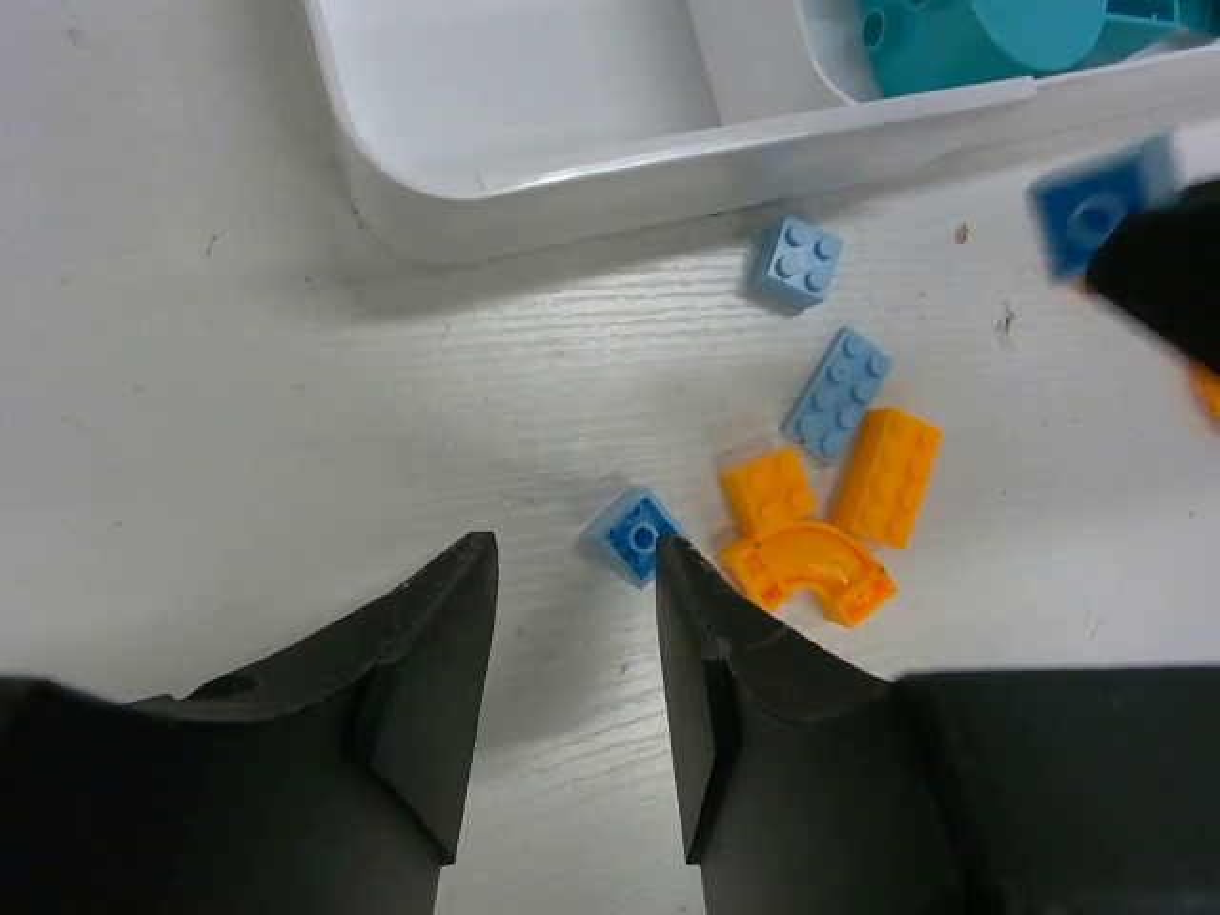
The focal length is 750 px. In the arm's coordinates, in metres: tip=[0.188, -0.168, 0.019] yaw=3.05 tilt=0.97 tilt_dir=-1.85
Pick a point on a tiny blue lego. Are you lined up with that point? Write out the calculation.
Tiny blue lego: at (635, 534)
Going straight down, the gripper lands at: (567, 545)
Gap right in the image ≈ 0.014 m
Gap up in the image ≈ 0.003 m
Image right, in the arm's axes = (cos(yaw), sin(yaw)) = (cos(3.05), sin(3.05)) = (-0.996, 0.091)
Image up, in the arm's axes = (-sin(yaw), cos(yaw)) = (-0.091, -0.996)
Move = gap right × image right + gap up × image up = 0.014 × (-0.996, 0.091) + 0.003 × (-0.091, -0.996) = (-0.014, -0.002) m
Goal = tip + move = (0.188, -0.168) + (-0.014, -0.002) = (0.174, -0.170) m
Distance to move = √((-0.014)² + (-0.002)²) = 0.014 m
Lined up (within 0.02 m)? 0.014 < 0.02, so yes
